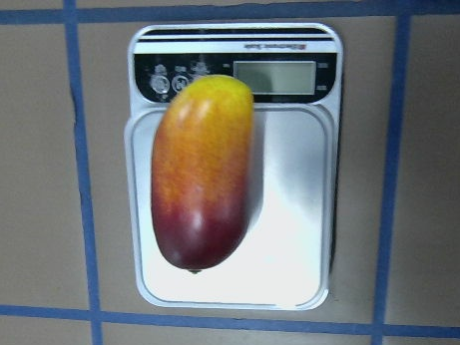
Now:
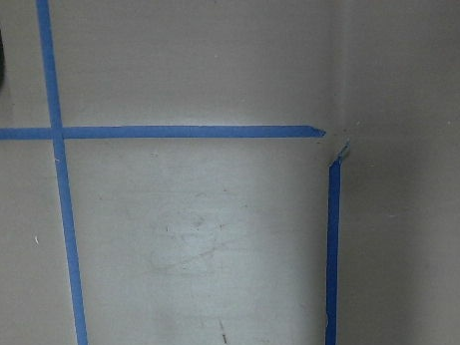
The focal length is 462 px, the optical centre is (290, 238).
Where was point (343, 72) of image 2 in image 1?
out of view
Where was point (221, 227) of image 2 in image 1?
out of view
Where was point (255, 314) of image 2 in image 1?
out of view
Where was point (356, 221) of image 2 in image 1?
out of view
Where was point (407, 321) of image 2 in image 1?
out of view
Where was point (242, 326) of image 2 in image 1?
out of view
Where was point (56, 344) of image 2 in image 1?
out of view
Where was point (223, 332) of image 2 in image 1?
out of view
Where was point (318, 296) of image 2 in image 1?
out of view
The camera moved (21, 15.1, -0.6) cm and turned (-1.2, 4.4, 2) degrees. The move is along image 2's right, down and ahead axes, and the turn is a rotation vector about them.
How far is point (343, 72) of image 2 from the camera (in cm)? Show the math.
Same point in image 1: out of view, so can't triangulate
Depth by eye ≈ 37.8 cm
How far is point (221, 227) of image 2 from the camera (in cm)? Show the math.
Same point in image 1: out of view, so can't triangulate
Depth by eye ≈ 40.9 cm
